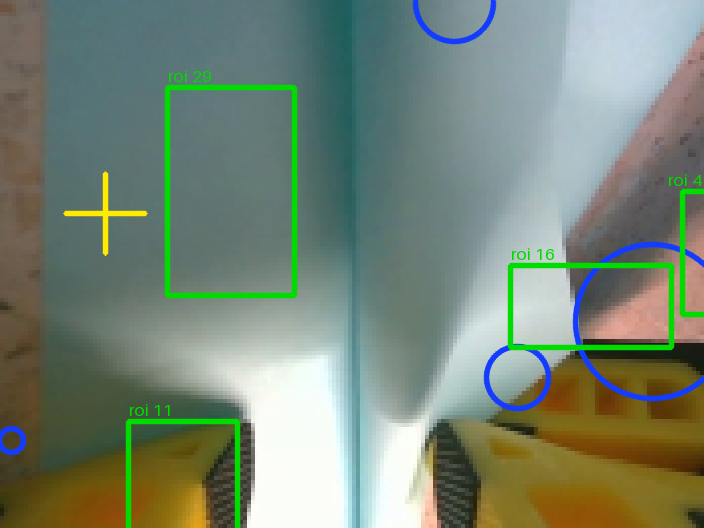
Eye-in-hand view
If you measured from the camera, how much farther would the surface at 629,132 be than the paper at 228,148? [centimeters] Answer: Around 5.3cm
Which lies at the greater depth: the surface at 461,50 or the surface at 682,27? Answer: The surface at 682,27
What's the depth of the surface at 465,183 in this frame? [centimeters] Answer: Around 7.6cm
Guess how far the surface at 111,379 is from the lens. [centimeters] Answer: Around 6.8cm
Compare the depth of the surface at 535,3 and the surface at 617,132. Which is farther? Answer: The surface at 617,132
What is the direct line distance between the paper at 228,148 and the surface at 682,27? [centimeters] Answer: Around 8.5cm
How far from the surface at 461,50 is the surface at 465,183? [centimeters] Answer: Around 1.8cm
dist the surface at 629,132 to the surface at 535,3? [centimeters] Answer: Around 5.4cm
